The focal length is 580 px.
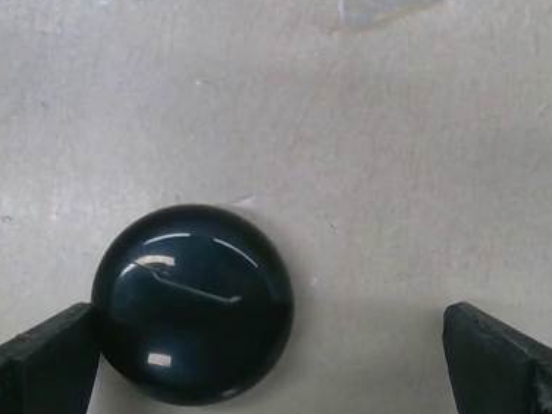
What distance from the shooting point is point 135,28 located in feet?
0.503

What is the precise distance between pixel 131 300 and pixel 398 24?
0.318 feet

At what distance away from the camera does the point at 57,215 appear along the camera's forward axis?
0.153 meters

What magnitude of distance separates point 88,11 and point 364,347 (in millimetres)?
114

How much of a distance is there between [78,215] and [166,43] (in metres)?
0.050

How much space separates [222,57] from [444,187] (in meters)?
0.067

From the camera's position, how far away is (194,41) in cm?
15.3

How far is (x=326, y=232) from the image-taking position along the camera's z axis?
0.152 m

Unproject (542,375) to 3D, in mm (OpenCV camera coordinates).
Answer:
(45, 28, 94)

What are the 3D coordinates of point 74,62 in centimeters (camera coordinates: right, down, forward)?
(-5.3, -3.8, 15.3)

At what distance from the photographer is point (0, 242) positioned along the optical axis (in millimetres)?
153

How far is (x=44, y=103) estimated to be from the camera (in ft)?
0.503

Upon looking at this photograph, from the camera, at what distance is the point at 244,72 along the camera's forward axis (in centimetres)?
15.3

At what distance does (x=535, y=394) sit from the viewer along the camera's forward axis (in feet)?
0.313

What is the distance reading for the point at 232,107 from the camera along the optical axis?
0.153m

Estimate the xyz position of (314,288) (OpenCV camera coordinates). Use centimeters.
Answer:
(1.0, 2.2, 15.1)

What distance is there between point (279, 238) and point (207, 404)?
0.046 meters

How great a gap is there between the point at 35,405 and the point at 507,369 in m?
0.090
